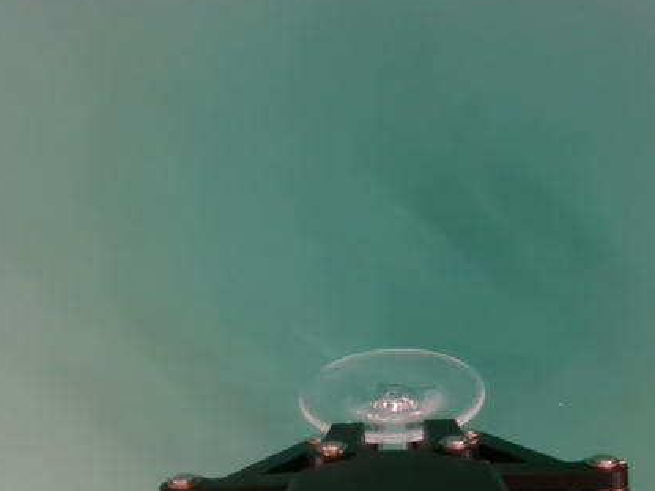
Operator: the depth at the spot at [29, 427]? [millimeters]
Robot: Maybe 383mm.
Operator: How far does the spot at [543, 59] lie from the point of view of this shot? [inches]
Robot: The camera is 11.5in from the spot at [543, 59].
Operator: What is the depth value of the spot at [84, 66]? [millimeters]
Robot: Looks like 319mm.
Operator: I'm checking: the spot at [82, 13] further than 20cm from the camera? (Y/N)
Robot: Y
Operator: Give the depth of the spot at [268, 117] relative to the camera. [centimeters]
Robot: Maybe 31.5cm.
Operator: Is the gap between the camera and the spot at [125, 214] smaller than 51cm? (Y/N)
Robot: Y
